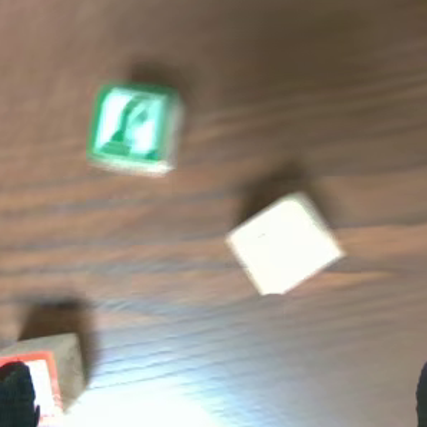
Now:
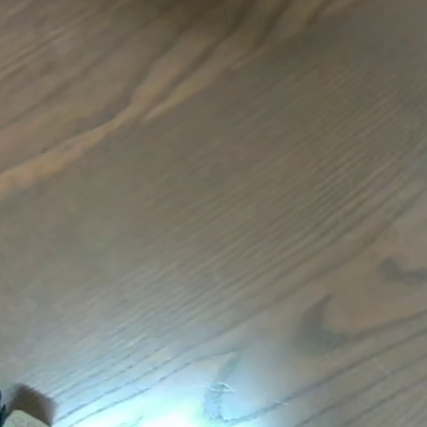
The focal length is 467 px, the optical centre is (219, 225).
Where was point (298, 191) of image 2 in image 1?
out of view
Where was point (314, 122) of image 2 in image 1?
out of view
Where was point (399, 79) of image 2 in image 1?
out of view
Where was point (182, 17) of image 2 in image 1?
out of view
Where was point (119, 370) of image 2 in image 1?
out of view
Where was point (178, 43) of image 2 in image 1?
out of view
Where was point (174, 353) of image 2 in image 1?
out of view
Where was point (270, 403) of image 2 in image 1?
out of view
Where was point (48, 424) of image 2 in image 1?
out of view
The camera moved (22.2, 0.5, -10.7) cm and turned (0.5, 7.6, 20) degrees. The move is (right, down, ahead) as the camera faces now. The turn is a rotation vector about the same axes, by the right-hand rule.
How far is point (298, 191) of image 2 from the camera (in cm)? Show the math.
Match in image 1: out of view, so can't triangulate
Depth ≈ 34.7 cm
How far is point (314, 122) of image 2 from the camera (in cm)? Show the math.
Match in image 1: out of view, so can't triangulate
Depth ≈ 34.9 cm
